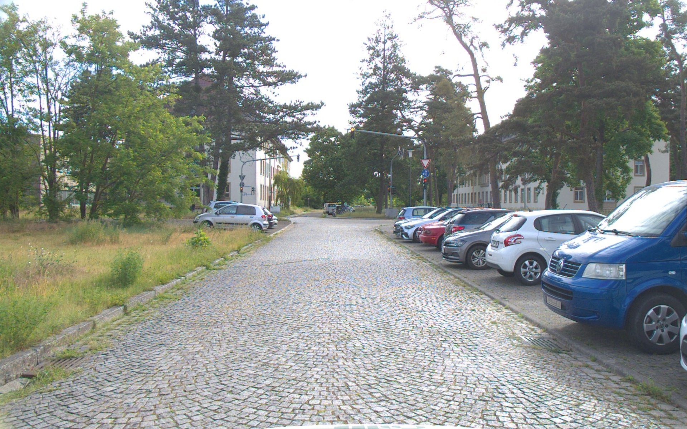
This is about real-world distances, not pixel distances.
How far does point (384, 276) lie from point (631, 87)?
21.5 m

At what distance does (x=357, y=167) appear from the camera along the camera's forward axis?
71.7 metres

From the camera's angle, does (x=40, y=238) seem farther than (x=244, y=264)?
Yes

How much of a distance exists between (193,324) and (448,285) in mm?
5902

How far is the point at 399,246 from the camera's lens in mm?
23299

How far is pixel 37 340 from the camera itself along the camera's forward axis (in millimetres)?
6291

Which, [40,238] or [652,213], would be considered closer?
[652,213]

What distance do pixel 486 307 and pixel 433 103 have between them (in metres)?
60.5

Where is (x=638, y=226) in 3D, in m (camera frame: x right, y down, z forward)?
(3.53, 0.19, 7.04)

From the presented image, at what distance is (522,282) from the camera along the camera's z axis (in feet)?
40.6

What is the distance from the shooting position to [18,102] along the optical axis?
27.7 meters

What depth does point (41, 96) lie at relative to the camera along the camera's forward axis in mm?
25230

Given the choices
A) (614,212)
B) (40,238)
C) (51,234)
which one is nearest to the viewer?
(614,212)

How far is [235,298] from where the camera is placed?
31.7 feet

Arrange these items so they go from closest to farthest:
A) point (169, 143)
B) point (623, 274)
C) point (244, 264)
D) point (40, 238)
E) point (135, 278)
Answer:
point (623, 274), point (135, 278), point (244, 264), point (40, 238), point (169, 143)

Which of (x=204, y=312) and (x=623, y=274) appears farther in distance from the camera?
(x=204, y=312)

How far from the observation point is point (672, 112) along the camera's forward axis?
203 feet

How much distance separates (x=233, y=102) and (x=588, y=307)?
42.2m

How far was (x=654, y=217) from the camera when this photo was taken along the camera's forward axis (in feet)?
22.7

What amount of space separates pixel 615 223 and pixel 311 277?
631cm

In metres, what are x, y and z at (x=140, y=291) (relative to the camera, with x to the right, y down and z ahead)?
(-3.52, 1.29, 9.73)

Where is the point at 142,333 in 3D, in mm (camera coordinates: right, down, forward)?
(-2561, 1445, 7170)

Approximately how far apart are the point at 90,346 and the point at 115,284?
312cm
